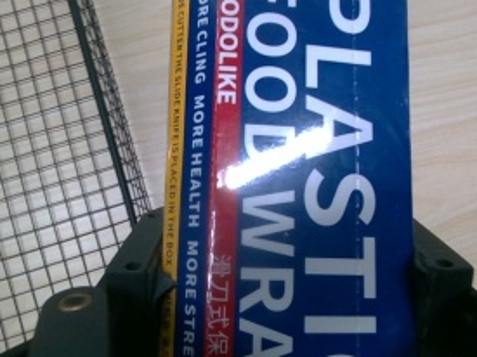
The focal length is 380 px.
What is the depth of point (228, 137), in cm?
7.6
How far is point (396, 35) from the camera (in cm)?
8.4
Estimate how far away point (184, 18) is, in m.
0.08
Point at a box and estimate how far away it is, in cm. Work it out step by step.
Pixel: (288, 338)
Opposite edges: (165, 207), (410, 207)
Apparent size = 410 - 165 = 245 px
Physical size ≈ 5.1 cm
Depth = focal length × physical size / apparent size = 380 × 5.1 / 245 = 7.9 cm
